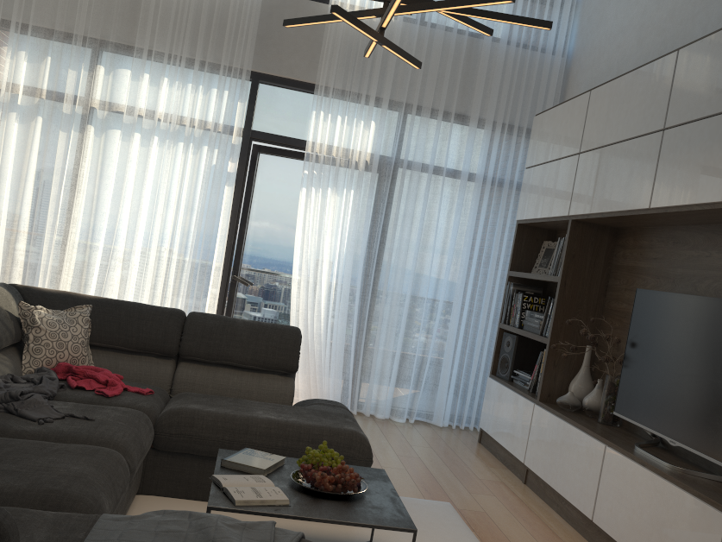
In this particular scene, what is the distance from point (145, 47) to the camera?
5634 mm

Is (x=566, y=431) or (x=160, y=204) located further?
(x=160, y=204)

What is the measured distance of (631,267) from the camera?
14.7 feet

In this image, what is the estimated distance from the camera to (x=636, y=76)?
4113 millimetres

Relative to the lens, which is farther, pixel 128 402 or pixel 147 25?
pixel 147 25

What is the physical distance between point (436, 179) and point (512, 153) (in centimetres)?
64

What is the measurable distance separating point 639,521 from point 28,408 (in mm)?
2591

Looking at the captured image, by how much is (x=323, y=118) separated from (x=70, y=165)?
6.14 ft

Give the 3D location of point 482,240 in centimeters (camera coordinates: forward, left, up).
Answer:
(612, -98, 25)

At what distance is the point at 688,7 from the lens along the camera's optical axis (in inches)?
172

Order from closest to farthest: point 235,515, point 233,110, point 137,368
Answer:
point 235,515 → point 137,368 → point 233,110

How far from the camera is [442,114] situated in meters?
5.93

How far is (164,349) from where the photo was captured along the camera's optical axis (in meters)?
4.08

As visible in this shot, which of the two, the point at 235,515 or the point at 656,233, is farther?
the point at 656,233

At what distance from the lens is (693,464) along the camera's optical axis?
3499mm

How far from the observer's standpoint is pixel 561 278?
469cm

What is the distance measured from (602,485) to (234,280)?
3468 mm

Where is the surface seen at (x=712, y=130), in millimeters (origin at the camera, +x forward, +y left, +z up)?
(3290, -1520, 607)

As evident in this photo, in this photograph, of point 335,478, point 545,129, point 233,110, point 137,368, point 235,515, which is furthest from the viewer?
point 233,110

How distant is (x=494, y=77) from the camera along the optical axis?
595cm

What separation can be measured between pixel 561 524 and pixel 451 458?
1159 millimetres

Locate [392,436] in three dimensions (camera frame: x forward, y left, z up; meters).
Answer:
(5.45, -0.22, -1.18)

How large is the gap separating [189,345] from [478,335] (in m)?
2.69
